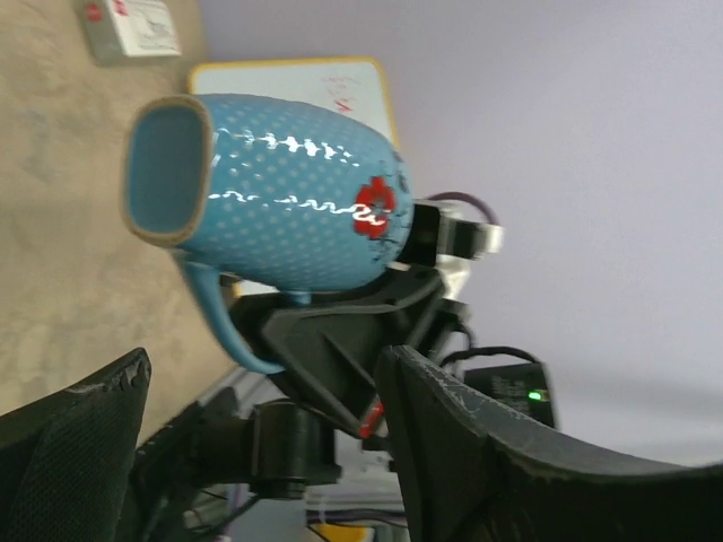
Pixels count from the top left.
- If your eyes travel down the frame, which of the handle or the mug is the final one they meet?
- the handle
- If you read the image row by row starting at the bottom edge, which of the mug or the handle comes up first?
- the handle
- Suppose the image is cut down the middle and the two halves trade places. Would the handle then sit in the right-hand half?
- yes
- If I push the handle from its left side, will it move away from the centre or toward the centre of the photo?
- toward the centre
